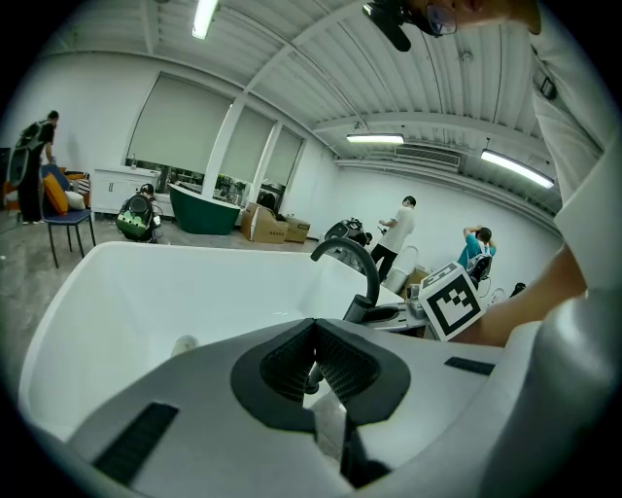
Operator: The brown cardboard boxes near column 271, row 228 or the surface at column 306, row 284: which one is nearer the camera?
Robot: The surface at column 306, row 284, I think.
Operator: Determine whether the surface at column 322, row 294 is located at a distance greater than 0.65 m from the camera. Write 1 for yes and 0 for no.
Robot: 1
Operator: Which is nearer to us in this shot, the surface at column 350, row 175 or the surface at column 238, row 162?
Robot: The surface at column 238, row 162 is in front.
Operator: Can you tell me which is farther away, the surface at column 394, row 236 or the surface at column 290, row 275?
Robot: The surface at column 394, row 236 lies farther out.
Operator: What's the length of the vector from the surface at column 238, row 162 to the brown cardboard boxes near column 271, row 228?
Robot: About 1.54 m.
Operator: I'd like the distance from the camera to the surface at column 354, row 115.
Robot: About 2.07 m from the camera.
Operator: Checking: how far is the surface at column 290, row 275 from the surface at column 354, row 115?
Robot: 2.98 m
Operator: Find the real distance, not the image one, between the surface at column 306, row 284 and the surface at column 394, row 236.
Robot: The distance is about 1.59 m.
